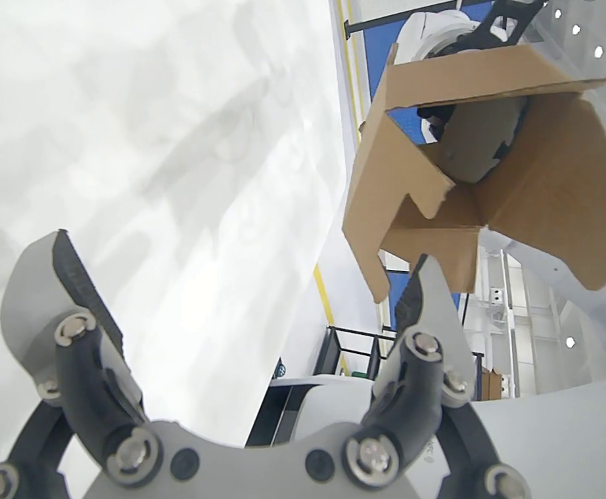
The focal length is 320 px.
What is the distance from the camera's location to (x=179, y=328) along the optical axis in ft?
0.80

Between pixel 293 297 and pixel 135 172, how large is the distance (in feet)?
1.09

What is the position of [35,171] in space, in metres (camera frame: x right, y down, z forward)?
(-0.127, -0.038, 0.130)

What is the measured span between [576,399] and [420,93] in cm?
46.4

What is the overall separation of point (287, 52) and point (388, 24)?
272.4 centimetres

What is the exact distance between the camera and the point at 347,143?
306.3 centimetres

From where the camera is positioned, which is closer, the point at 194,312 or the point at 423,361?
the point at 423,361

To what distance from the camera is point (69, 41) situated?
0.14 m

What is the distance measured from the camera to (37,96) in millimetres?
128

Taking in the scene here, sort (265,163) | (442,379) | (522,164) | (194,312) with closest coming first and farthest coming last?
1. (442,379)
2. (522,164)
3. (194,312)
4. (265,163)

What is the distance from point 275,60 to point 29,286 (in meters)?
0.37

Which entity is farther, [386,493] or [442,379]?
[442,379]

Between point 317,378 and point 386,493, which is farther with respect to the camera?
point 317,378

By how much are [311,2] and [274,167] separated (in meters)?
0.27

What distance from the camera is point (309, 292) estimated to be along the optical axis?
227.4cm

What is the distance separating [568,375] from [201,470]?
5713 millimetres

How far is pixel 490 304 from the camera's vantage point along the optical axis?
5047 mm

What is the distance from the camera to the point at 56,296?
7.1cm

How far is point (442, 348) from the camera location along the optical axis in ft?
0.29

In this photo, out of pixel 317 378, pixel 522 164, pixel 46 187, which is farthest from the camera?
pixel 317 378

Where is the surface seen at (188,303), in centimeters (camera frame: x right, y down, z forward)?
(-9.4, 4.5, 25.2)

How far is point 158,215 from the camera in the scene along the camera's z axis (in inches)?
8.30

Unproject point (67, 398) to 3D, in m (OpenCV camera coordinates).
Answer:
(-0.048, 0.031, 0.058)
